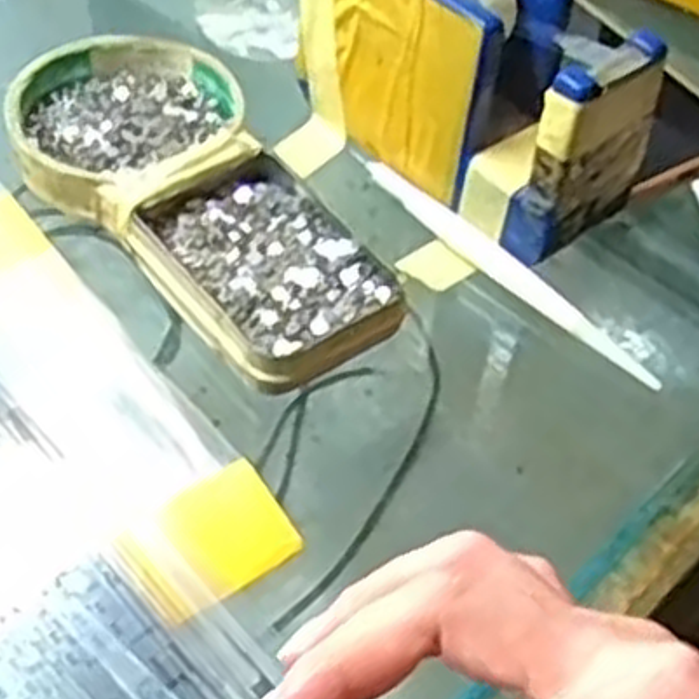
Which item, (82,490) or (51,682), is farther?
(82,490)

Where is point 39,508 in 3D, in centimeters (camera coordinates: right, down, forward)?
(-8.4, 4.3, 31.8)

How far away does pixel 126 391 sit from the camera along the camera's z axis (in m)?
0.35

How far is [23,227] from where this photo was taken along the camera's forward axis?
1.301ft

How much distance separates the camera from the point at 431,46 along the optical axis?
392mm

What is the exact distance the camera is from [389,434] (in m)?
0.57

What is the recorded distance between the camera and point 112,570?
1.013 ft

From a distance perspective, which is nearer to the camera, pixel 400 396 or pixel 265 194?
pixel 265 194

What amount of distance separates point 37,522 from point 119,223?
0.12 metres

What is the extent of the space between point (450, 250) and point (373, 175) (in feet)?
0.15

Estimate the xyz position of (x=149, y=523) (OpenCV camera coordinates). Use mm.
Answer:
(-54, 47, 317)

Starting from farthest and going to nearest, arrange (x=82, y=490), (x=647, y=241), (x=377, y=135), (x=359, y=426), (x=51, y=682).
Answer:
(x=647, y=241), (x=359, y=426), (x=377, y=135), (x=82, y=490), (x=51, y=682)

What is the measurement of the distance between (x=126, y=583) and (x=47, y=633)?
0.92 inches

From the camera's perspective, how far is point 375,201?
0.43 metres

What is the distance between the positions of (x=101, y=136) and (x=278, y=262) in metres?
0.09

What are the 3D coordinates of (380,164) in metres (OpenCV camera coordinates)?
(0.012, -0.069, 0.437)

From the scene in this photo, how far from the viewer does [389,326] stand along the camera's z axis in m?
0.38

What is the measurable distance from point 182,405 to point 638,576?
0.14 meters

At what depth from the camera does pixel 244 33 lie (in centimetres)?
49.8

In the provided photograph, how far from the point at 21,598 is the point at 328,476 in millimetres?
270

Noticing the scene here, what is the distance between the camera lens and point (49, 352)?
356 millimetres

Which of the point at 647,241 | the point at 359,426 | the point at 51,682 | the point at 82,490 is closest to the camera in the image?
the point at 51,682
